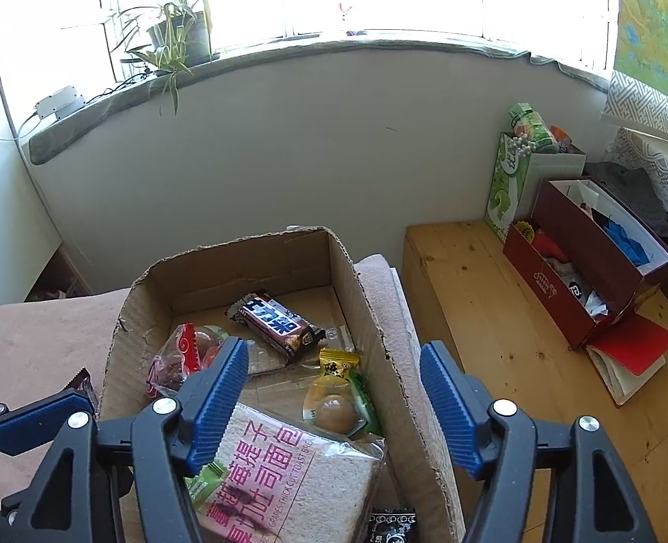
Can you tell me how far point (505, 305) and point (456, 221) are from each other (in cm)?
28.6

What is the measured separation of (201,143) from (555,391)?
0.80 m

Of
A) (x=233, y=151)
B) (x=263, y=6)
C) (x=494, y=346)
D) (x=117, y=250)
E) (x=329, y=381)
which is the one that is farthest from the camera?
(x=263, y=6)

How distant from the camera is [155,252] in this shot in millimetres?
720

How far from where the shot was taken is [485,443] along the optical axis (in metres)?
0.07

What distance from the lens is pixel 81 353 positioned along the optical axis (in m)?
0.24

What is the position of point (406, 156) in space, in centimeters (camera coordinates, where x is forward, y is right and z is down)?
(63.0, 15.4, -24.4)

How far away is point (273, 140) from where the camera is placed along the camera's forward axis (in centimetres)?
57.7

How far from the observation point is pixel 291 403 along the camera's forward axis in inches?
8.02

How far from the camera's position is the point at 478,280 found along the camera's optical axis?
2.008 ft

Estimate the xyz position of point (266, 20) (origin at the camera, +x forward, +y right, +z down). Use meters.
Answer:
(0.938, -0.265, -0.992)

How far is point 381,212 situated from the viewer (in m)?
0.72

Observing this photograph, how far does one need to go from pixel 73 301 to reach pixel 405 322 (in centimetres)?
39.2

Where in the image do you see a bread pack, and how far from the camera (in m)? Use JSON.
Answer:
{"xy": [289, 492], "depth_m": 0.125}

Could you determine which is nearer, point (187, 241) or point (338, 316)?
point (338, 316)

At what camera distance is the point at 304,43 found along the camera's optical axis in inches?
18.24

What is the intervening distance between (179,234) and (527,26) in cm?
170.4

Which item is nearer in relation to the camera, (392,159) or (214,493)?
(214,493)
